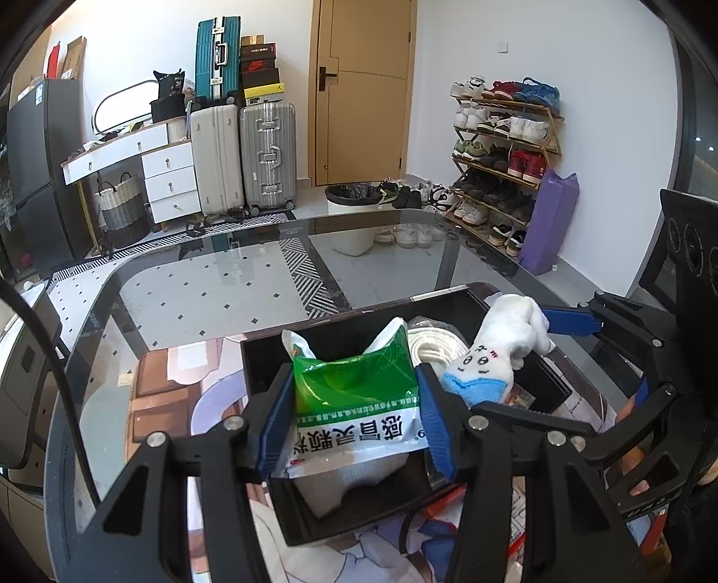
Input: Determine the distance from the surface at (x=350, y=167) to the surface at (x=547, y=368). (in cm) Answer in JSON.
Output: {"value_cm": 242}
Input: Distance of the surface at (x=350, y=167) from the lens? (in cm) Answer in JSON.
Output: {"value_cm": 223}
Input: I want to know how far the surface at (x=270, y=178) is from the surface at (x=190, y=399). (in cm) Answer in JSON.
Output: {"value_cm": 165}
Input: Which is closer to where the photo was taken from, the surface at (x=273, y=167) or the surface at (x=294, y=210)? Answer in JSON.
Output: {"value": "surface at (x=273, y=167)"}
